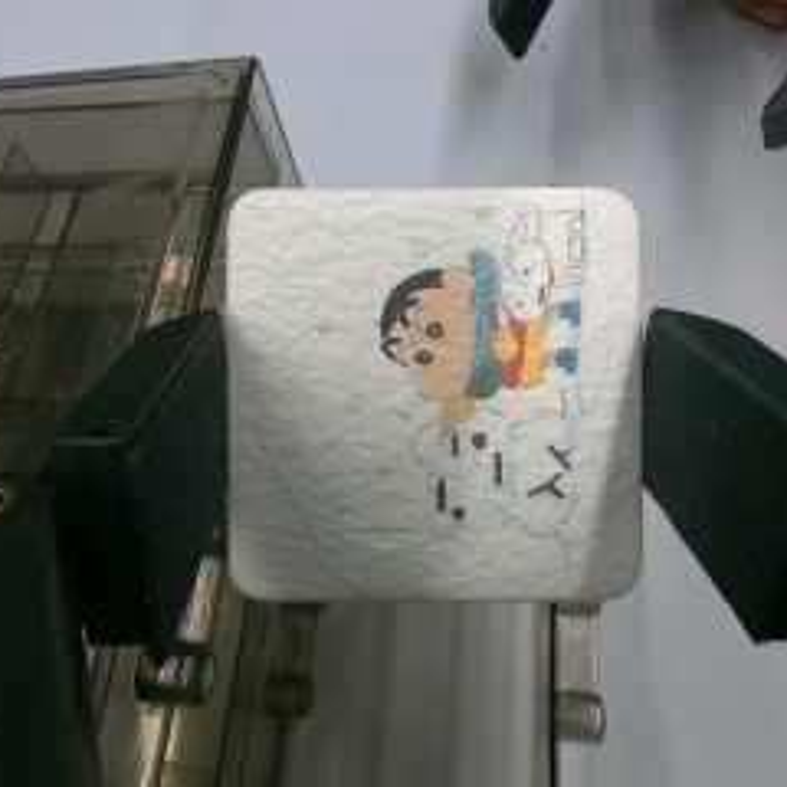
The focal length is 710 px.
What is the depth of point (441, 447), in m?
0.097
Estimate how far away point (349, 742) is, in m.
0.193
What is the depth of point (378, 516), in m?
0.097
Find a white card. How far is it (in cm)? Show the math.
Position in the image: (434, 306)
Edges: (434, 191), (434, 598)
Size in the image = 598 - 191 = 407 px
Actual size ~ 5.5 cm
Depth = focal length * actual size / size in the image = 710 * 5.5 / 407 = 9.6 cm
